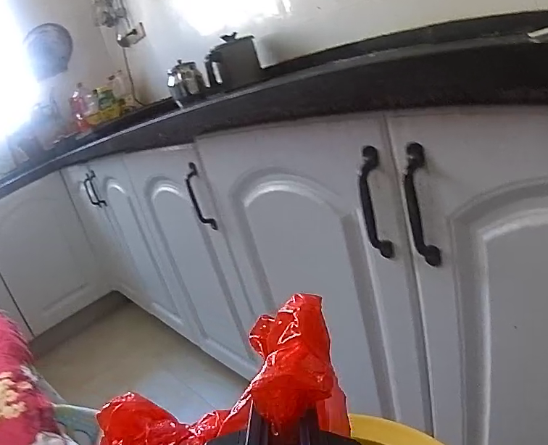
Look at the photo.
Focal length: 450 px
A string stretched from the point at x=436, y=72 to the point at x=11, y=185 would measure one hundred seventy-five centimetres.
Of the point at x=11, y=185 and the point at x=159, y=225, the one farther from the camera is the point at x=11, y=185.
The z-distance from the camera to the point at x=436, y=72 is thirty-three centimetres.
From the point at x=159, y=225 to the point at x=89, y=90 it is one hundred thirty-one centimetres.
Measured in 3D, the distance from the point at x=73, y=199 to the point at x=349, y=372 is one hundred forty-seven centimetres.
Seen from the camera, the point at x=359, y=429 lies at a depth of thirty centimetres.
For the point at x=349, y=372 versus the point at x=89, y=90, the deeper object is the point at x=89, y=90.
